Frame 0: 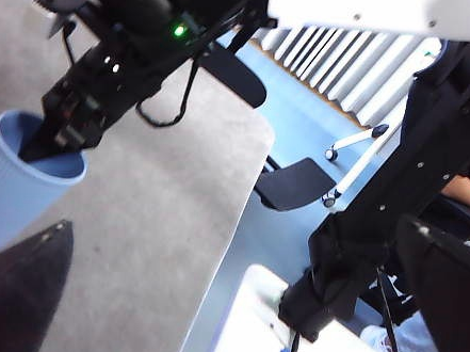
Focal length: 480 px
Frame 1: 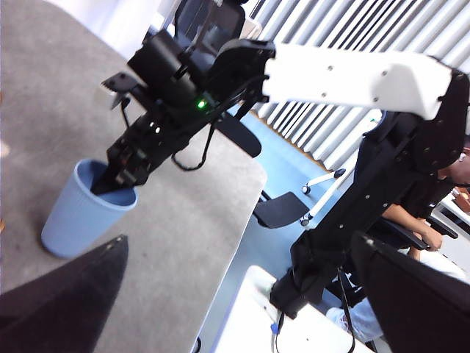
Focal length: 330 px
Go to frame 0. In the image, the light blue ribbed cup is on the left.
